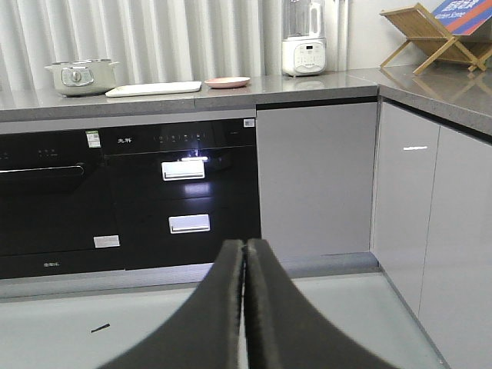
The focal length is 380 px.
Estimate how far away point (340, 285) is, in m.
1.60
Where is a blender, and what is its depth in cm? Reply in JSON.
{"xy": [303, 40], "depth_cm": 173.8}
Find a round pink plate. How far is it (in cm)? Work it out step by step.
Pixel: (226, 82)
Opposite edges: (204, 82), (247, 82)
Apparent size = 247 - 204 = 43 px
Physical size ~ 18.0 cm
Distance from the camera = focal length * physical size / apparent size = 380 * 18.0 / 43 = 159.1 cm
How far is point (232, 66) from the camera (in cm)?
196.5
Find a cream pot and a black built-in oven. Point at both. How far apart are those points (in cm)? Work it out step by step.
Cream pot: pixel (81, 77), depth ~ 152.1 cm
Black built-in oven: pixel (183, 178), depth ~ 150.3 cm
Offset across the image ~ 57.0 cm
Depth offset = 152.1 - 150.3 = 1.8 cm
Total distance = sqrt(offset across the image**2 + depth offset**2) = sqrt(57.0**2 + 1.8**2) = 57.0 cm
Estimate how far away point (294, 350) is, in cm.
6.4
